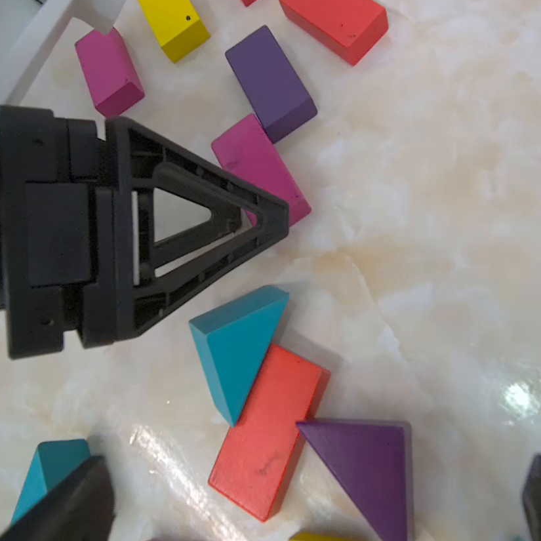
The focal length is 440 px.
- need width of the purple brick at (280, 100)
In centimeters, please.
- 2.9 cm
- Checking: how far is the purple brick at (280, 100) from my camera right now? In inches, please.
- 9.2 in
